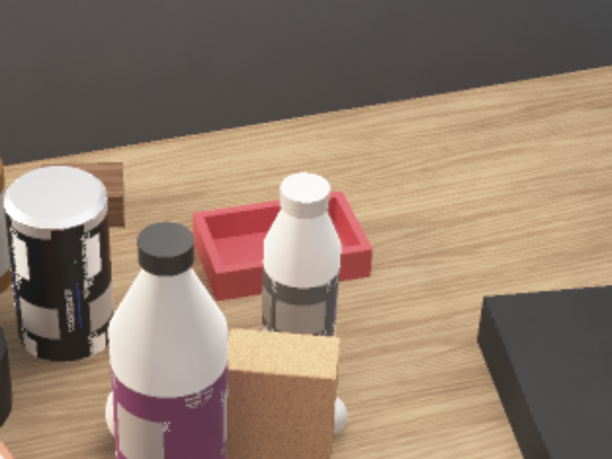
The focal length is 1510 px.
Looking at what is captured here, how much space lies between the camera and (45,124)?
59.44 inches

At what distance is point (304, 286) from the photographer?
0.95 metres

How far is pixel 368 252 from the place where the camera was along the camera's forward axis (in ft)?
3.56

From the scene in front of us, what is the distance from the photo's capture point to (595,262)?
3.684 feet

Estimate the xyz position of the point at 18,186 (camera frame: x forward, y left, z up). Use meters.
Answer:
(0.966, 0.184, 0.028)

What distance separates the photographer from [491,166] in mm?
1215

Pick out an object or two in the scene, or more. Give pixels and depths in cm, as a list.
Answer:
- bottle (169, 395): 81.5 cm
- box (280, 407): 89.3 cm

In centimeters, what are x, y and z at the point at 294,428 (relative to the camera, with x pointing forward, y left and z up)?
(90.3, 0.7, -11.9)

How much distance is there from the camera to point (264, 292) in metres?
0.97

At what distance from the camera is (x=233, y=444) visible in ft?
3.00

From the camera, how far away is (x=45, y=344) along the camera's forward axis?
100.0 centimetres
